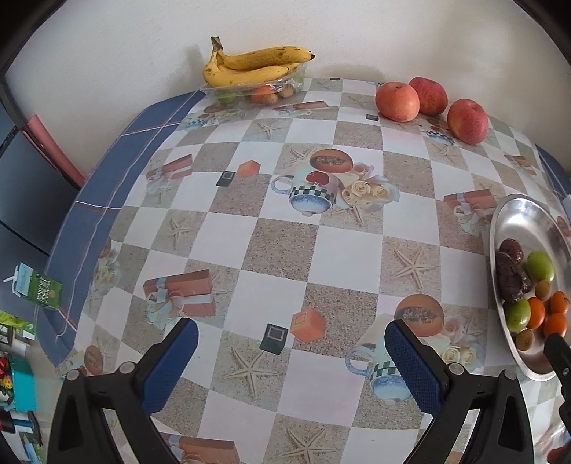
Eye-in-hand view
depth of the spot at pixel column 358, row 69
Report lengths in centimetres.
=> 37.9 centimetres
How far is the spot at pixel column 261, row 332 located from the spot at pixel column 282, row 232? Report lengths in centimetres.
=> 10.4 centimetres
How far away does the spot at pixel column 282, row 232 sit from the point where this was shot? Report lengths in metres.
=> 0.237 metres
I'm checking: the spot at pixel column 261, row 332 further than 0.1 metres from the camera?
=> Yes
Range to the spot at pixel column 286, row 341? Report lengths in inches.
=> 7.1 inches
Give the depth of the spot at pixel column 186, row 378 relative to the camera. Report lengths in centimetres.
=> 17.2 centimetres
